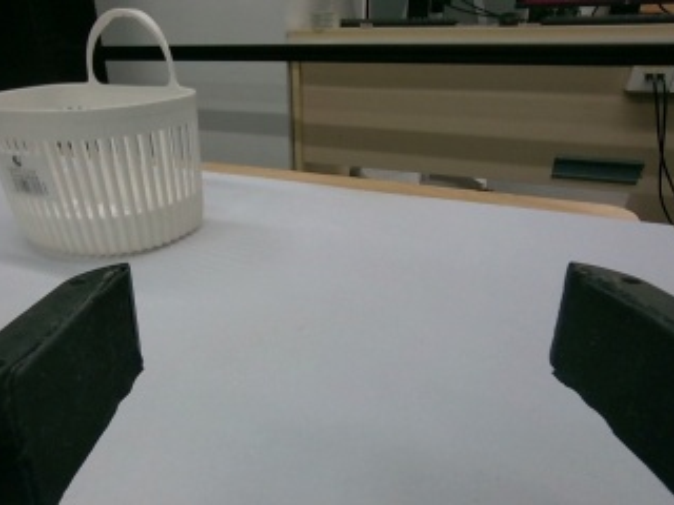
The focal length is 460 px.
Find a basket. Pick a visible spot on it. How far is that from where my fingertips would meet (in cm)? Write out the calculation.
Where the fingertips would meet: at (340, 279), depth ≈ 11.2 cm
Basket: at (93, 146), depth ≈ 27.9 cm
Forward = object depth − fingertip depth = 27.9 − 11.2 = 16.7 cm
Right of the fingertips ≈ -13.8 cm
Down from the fingertips ≈ -7.2 cm
Total distance = √(forward² + right² + down²) = √(16.7² + (-13.8)² + (-7.2)²) = 22.8 cm
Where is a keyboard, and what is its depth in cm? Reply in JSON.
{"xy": [350, 22], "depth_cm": 141.9}
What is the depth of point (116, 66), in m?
1.67
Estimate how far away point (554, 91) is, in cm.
121.8
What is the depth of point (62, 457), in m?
0.07
